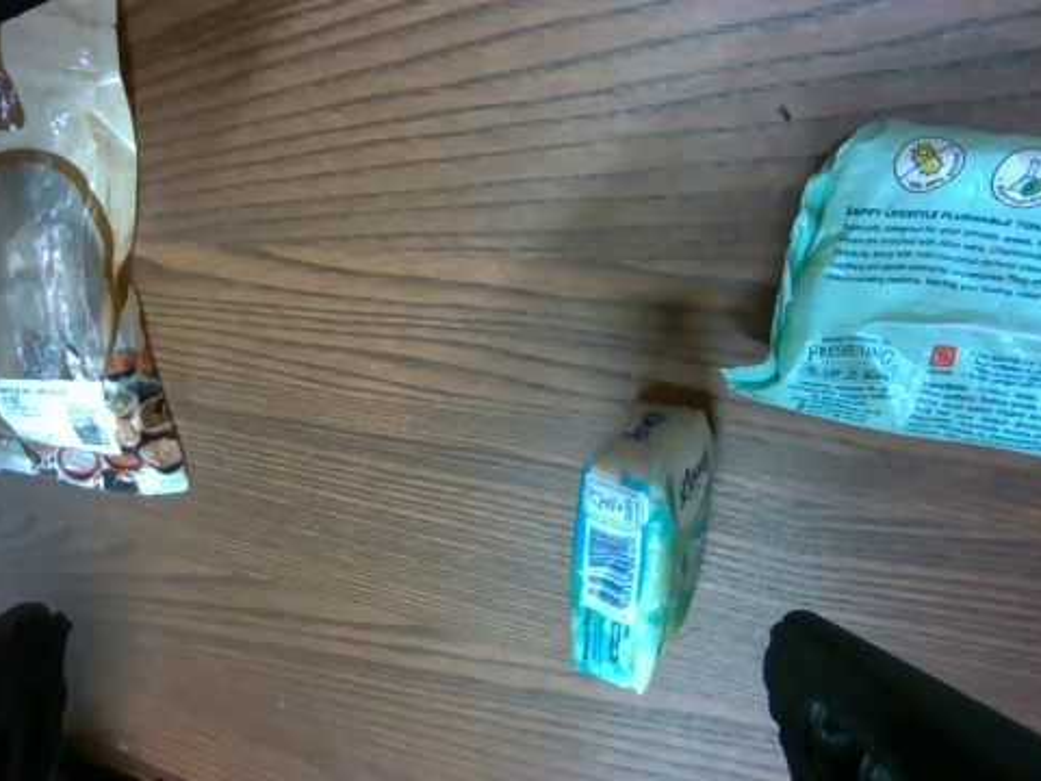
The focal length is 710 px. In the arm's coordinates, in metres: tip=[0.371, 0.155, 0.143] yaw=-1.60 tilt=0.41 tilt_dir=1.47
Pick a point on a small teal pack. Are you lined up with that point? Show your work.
Small teal pack: at (640, 541)
Going straight down, the gripper lands at: (626, 328)
Error right in the picture: about 0.017 m
Error up in the picture: about -0.042 m
Picture right, in the arm's axes = (cos(yaw), sin(yaw)) = (cos(-1.60), sin(-1.60)) = (-0.029, -1.000)
Picture up, in the arm's axes = (-sin(yaw), cos(yaw)) = (1.000, -0.029)
Move = error right * picture right + error up * picture up = 0.017 * (-0.029, -1.000) + (-0.042) * (1.000, -0.029) = (-0.042, -0.016) m
New position = tip + move = (0.371, 0.155) + (-0.042, -0.016) = (0.329, 0.139) m
Length of the move = sqrt((-0.042)^2 + (-0.016)^2) = 0.045 m
Lined up (within 0.02 m)? 0.045 >= 0.02, so no
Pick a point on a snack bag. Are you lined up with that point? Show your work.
Snack bag: at (20, 283)
Going straight down, the gripper lands at: (626, 328)
Error right in the picture: about -0.248 m
Error up in the picture: about -0.006 m (as if seen from straight overhead; perspective puts the point's pixel above the landing spot)
Picture right, in the arm's axes = (cos(yaw), sin(yaw)) = (cos(-1.60), sin(-1.60)) = (-0.029, -1.000)
Picture up, in the arm's axes = (-sin(yaw), cos(yaw)) = (1.000, -0.029)
Move = error right * picture right + error up * picture up = -0.248 * (-0.029, -1.000) + (-0.006) * (1.000, -0.029) = (0.001, 0.248) m
New position = tip + move = (0.371, 0.155) + (0.001, 0.248) = (0.372, 0.403) m
Length of the move = sqrt(0.001^2 + 0.248^2) = 0.248 m
Lined up (within 0.02 m)? 0.248 >= 0.02, so no
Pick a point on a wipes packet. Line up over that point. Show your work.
Wipes packet: at (961, 283)
Going straight down, the gripper lands at: (626, 328)
Error right in the picture: about 0.077 m
Error up in the picture: about 0.029 m
Picture right, in the arm's axes = (cos(yaw), sin(yaw)) = (cos(-1.60), sin(-1.60)) = (-0.029, -1.000)
Picture up, in the arm's axes = (-sin(yaw), cos(yaw)) = (1.000, -0.029)
Move = error right * picture right + error up * picture up = 0.077 * (-0.029, -1.000) + 0.029 * (1.000, -0.029) = (0.027, -0.078) m
New position = tip + move = (0.371, 0.155) + (0.027, -0.078) = (0.398, 0.077) m
Length of the move = sqrt(0.027^2 + (-0.078)^2) = 0.083 m
Lined up before moving (within 0.02 m)? 0.083 >= 0.02, so no
